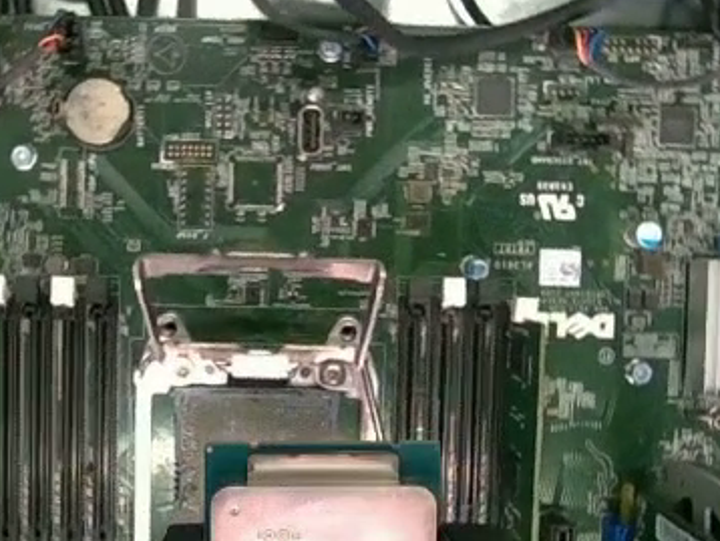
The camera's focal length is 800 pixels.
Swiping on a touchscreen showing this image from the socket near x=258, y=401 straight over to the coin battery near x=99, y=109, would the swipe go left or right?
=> left
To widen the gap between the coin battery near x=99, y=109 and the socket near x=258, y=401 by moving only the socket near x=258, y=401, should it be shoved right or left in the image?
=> right
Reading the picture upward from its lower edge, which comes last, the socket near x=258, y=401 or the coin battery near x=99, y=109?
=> the coin battery
